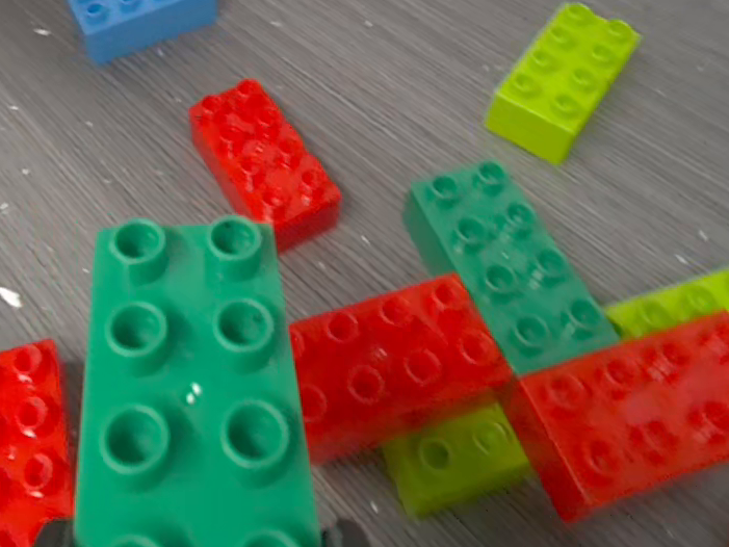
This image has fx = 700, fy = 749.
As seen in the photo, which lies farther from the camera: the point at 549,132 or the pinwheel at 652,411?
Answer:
point at 549,132
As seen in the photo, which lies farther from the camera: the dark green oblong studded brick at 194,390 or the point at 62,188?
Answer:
point at 62,188
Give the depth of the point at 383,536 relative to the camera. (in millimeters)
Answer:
219
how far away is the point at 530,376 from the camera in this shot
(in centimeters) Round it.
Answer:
21
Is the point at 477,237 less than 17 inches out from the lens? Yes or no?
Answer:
Yes.
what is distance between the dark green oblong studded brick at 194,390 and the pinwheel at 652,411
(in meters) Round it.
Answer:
0.15
